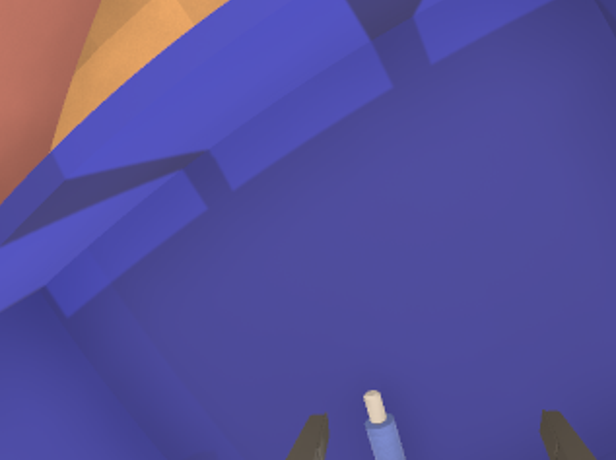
Taking depth into account, the surface at (545,49) and the plug seen at (385,443) are 0.134m apart.
From where the picture was taken, the surface at (442,195) is about 0.159m away.
The bin seen at (442,268) sits 0.164m from the camera.
The distance from the camera to the surface at (383,193) comes out to 0.163m.
The distance from the camera to the plug seen at (385,443) is 0.169m.
The surface at (387,311) sits 0.170m from the camera.
